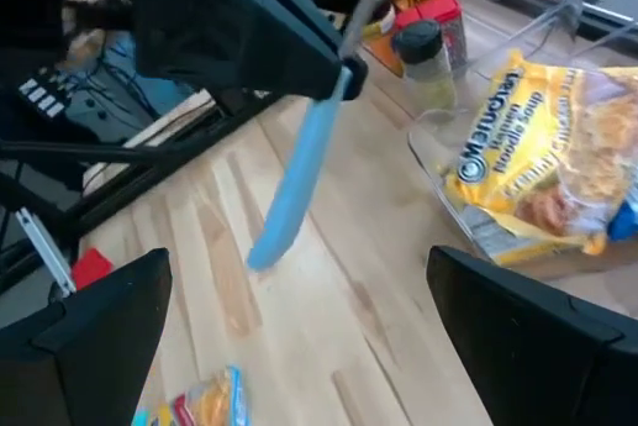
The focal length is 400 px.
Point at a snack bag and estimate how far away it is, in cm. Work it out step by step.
Position in the image: (565, 122)
Endpoints: (515, 234), (591, 71)
Size in pixels = √((591 - 515)² + (234 - 71)²) = 180 px
Actual size ≈ 12.9 cm
Depth = focal length · actual size / size in pixels = 400 · 12.9 / 180 = 28.7 cm
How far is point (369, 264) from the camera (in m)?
0.400
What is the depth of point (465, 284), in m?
0.096
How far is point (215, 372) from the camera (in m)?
0.417
